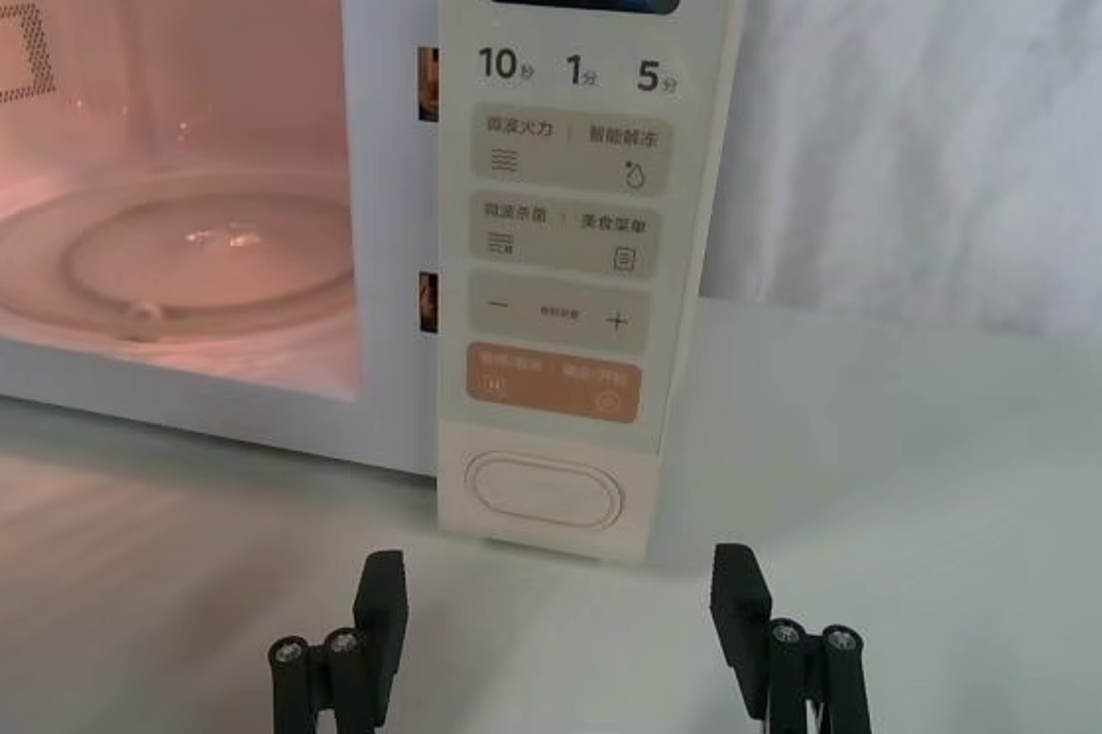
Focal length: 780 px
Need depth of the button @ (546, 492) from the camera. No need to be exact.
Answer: About 28 cm
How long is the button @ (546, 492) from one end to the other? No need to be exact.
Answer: About 6 cm
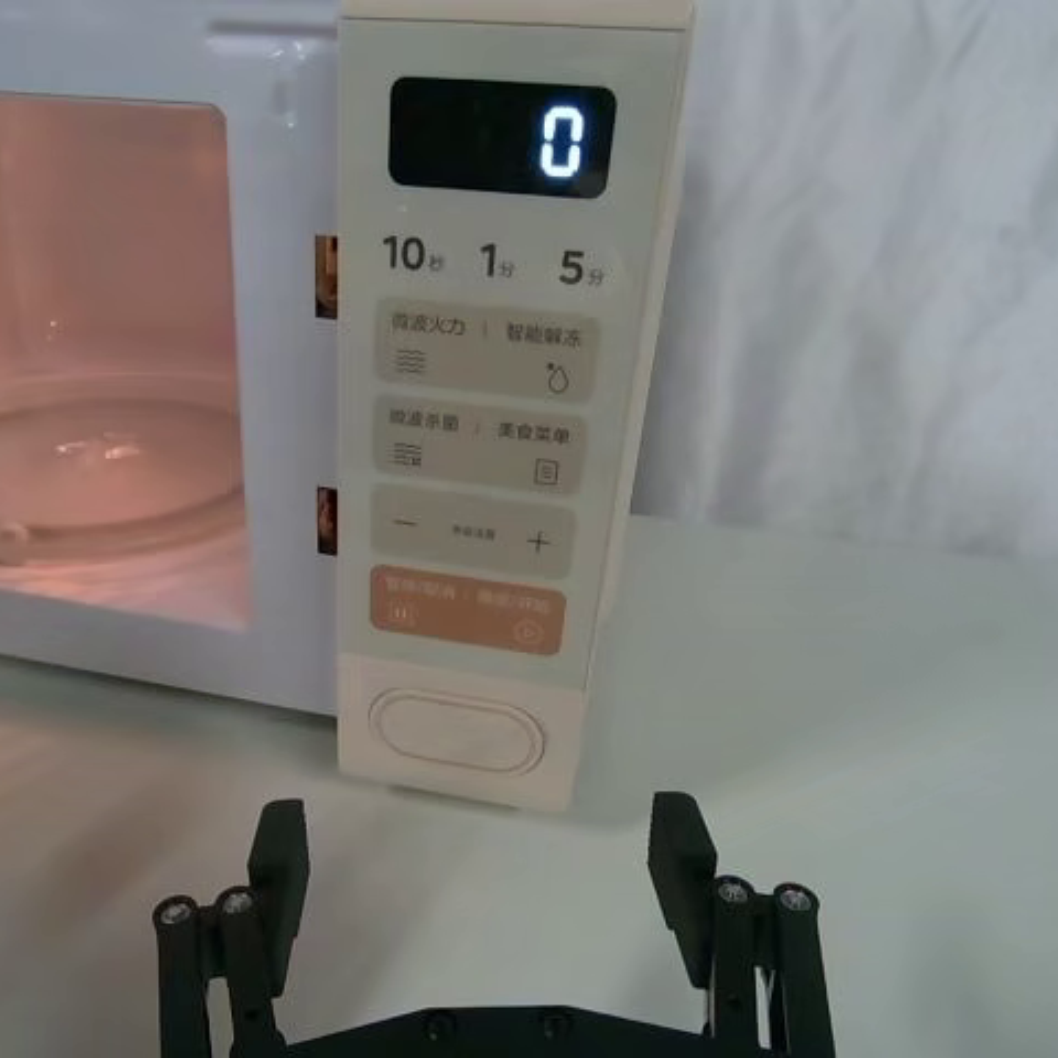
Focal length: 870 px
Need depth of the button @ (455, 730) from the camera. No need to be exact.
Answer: About 28 cm
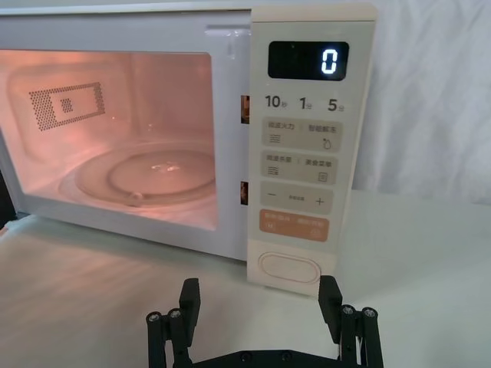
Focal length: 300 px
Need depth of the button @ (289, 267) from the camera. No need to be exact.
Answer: About 28 cm
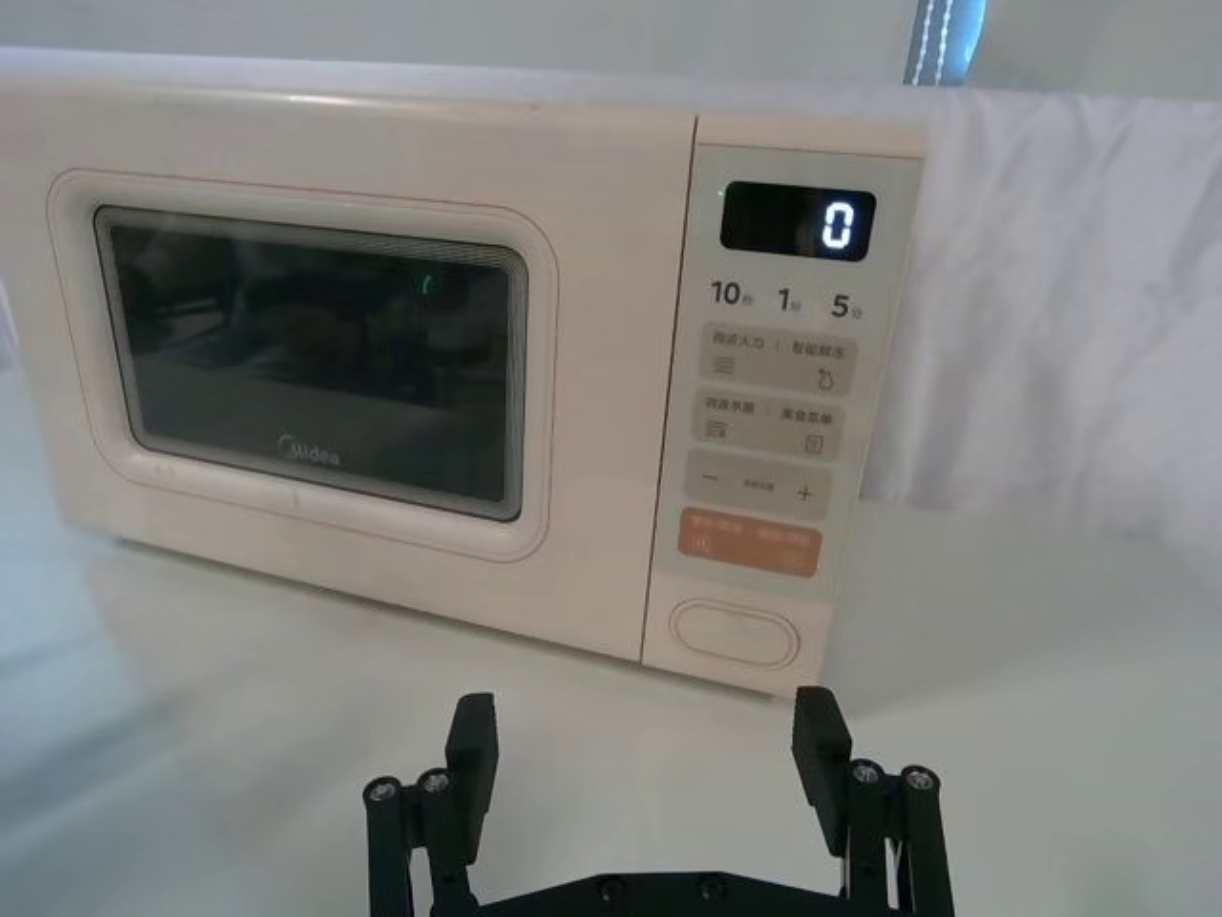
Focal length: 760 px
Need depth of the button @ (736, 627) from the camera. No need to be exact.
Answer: About 33 cm
